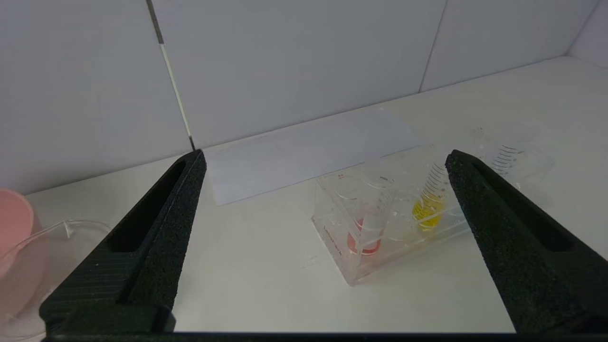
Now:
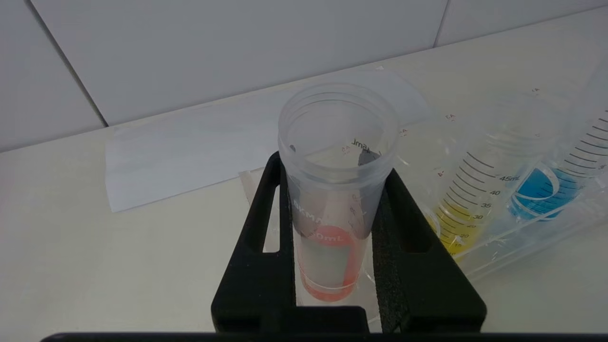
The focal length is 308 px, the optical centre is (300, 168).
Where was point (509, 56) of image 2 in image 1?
[472, 100]
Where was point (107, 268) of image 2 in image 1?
[226, 236]
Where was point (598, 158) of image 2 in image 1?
[502, 167]
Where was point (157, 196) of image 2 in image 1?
[246, 194]
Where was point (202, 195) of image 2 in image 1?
[275, 194]
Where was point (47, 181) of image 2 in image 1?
hidden
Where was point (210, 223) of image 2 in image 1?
[284, 210]
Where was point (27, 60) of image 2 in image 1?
[164, 108]
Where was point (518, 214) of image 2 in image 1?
hidden
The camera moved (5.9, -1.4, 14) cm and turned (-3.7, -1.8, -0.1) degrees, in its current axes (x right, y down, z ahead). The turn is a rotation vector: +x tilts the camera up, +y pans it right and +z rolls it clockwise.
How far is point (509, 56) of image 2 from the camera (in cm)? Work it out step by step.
In image 1: (472, 100)
Lens distortion: small
With the camera's turn undone = (472, 100) rotated by (3.7, 1.8, 0.1) degrees = (488, 78)
Shift in y = 78 - 56 = 22 px
Pixels from centre = 78 - 168 = -90 px
Depth = (focal length · move down - pixels from centre · move ahead) / shift = (308 · (-1.4) - (-90) · 14) / 22 = (-431.2 - (-1260)) / 22 = 828.8 / 22 = 37.7 cm
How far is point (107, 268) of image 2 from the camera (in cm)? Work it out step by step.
In image 1: (226, 236)
Lens distortion: small
With the camera's turn undone = (226, 236) rotated by (3.7, 1.8, 0.1) degrees = (237, 215)
Shift in x = 237 - 107 = 130 px
Pixels from centre = 237 - 300 = -63 px
Depth = (focal length · move right - pixels from centre · move ahead) / shift = (308 · 5.9 - (-63) · 14) / 130 = (1817.2 - (-882)) / 130 = 2699.2 / 130 = 20.8 cm
